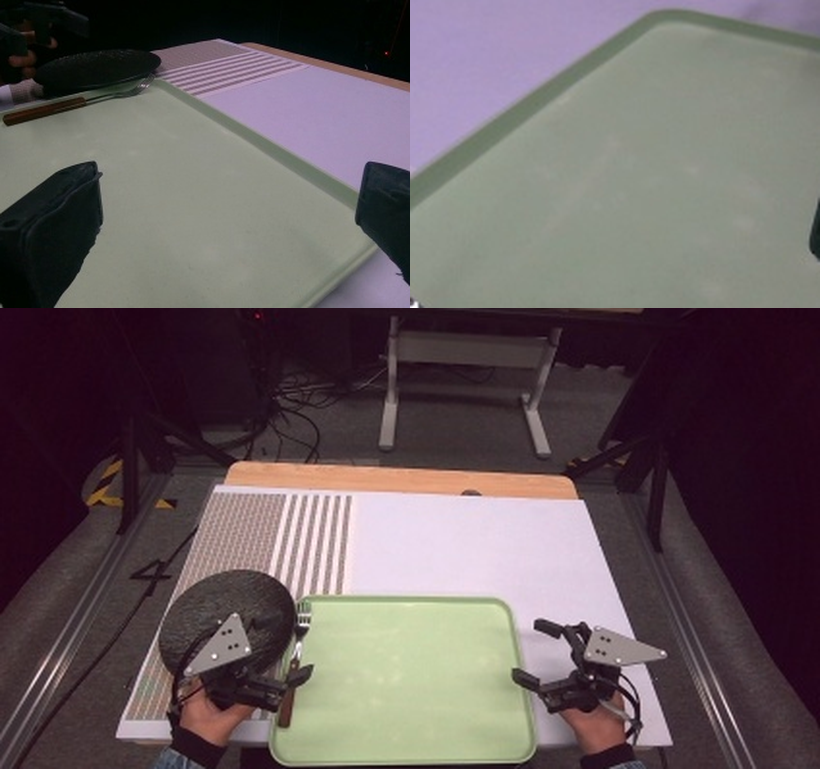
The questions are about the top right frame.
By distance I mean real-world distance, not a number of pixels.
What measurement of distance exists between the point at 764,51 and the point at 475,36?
0.795ft

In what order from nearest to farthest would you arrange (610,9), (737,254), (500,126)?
(737,254), (500,126), (610,9)

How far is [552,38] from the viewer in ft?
1.290

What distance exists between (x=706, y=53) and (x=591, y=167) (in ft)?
0.591

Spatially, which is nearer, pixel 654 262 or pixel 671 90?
pixel 654 262

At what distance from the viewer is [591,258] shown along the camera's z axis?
19.7 centimetres

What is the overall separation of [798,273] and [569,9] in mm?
340

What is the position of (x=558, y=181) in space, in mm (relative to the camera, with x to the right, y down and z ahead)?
(-30, 15, 236)

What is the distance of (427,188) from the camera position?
21.7 centimetres

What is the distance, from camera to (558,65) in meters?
0.351

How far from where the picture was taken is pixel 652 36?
39.9 centimetres

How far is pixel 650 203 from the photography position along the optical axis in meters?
0.230

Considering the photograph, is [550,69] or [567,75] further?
[550,69]

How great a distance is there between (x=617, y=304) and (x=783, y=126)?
177 mm

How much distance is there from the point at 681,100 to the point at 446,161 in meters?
0.162

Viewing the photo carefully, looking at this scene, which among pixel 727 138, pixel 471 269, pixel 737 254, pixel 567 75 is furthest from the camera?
pixel 567 75

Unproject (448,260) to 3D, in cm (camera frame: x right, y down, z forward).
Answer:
(-7.2, 4.7, 18.7)

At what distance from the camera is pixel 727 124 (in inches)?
11.65

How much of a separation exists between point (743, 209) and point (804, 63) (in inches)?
7.56

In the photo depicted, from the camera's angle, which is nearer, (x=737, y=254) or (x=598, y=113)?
(x=737, y=254)

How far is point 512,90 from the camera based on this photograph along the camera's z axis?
1.035ft

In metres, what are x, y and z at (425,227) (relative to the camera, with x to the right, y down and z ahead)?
(-0.089, 0.034, 0.201)

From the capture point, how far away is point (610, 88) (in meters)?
0.321
